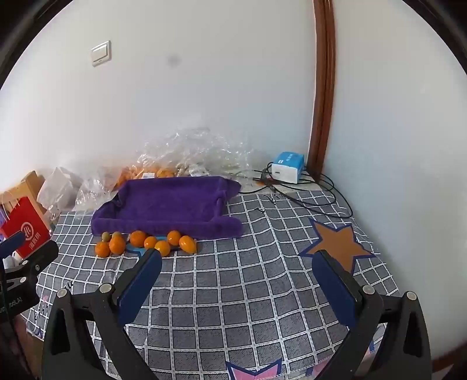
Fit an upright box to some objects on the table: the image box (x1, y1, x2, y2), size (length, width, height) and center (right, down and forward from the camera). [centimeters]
- orange fruit: [129, 231, 146, 248], [3.6, 3.0, 2.6], [-21.5, 11.1, 35.4] cm
- orange fruit: [179, 235, 196, 254], [3.7, 2.4, 2.1], [-9.3, 11.4, 34.9] cm
- orange fruit: [167, 230, 181, 246], [2.7, 2.6, 2.1], [-12.9, 10.6, 36.3] cm

